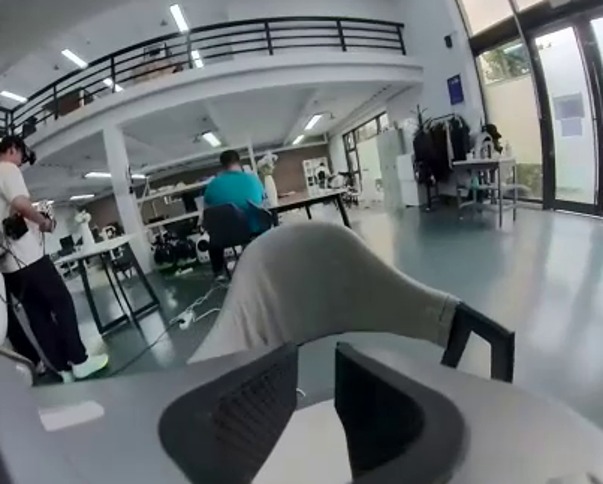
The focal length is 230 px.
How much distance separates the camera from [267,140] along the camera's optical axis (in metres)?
5.00

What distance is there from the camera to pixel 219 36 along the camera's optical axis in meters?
2.69

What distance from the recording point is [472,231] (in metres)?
2.09

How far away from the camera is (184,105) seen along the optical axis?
2866 mm

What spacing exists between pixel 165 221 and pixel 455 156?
178.77 inches

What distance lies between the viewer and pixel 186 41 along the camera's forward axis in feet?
8.68

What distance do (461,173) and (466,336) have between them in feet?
11.32

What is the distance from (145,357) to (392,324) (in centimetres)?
166.2

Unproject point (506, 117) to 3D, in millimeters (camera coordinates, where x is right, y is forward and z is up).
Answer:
(2902, 2226, 1780)

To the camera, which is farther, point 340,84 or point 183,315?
point 340,84

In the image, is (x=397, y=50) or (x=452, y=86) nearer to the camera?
(x=452, y=86)

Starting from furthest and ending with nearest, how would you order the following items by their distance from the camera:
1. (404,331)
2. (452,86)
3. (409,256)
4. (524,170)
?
(452,86) → (524,170) → (409,256) → (404,331)

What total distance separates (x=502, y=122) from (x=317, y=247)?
3825 mm

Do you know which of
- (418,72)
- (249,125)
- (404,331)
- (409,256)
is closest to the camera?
(404,331)

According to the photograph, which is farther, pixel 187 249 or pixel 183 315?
pixel 187 249

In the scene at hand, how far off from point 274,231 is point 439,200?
3.90m

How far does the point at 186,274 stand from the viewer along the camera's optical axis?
2.86 m

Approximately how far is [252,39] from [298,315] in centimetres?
412.5

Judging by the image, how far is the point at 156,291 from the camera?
2.49 m

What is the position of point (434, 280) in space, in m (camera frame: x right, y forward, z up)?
(0.954, 1.461, -0.289)

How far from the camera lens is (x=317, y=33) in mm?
2967

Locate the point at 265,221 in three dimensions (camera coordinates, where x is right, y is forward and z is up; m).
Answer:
(-0.269, 1.680, 0.155)

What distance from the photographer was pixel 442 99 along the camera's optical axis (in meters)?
2.98
